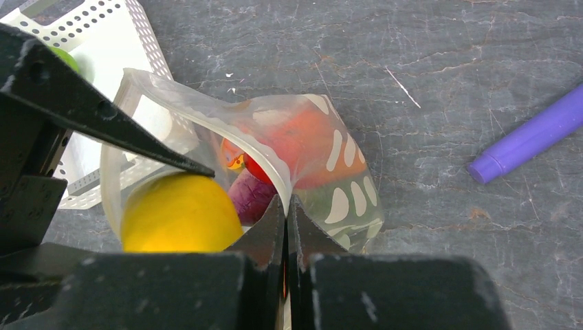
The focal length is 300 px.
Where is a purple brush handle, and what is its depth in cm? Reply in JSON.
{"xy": [557, 122], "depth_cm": 29.1}
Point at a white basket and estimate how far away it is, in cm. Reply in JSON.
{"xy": [102, 32], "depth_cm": 47.6}
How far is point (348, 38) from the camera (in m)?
0.389
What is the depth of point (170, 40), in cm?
44.8
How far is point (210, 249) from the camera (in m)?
0.141
